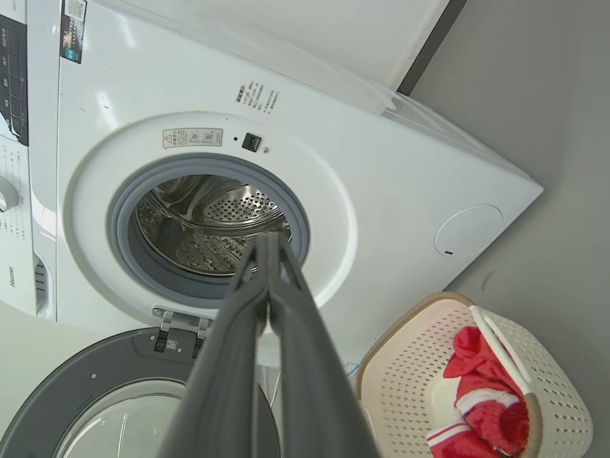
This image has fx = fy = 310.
How far does the camera sit from point (x=355, y=346)? Measure in m. Tell me briefly.
Looks like 0.747m.

For this photo, is point (x=600, y=271) or point (x=135, y=21) closer to the camera? Tell me briefly.
Point (x=135, y=21).

Estimate the distance from the camera to point (x=139, y=405). Measure in m. Tell me briefly.
Maybe 0.506m.

Say the depth of point (x=142, y=42). Measure in m. Tell me briefly.
Estimated at 0.321m.

Is distance camera to point (x=56, y=198) smaller than 0.27m?
no

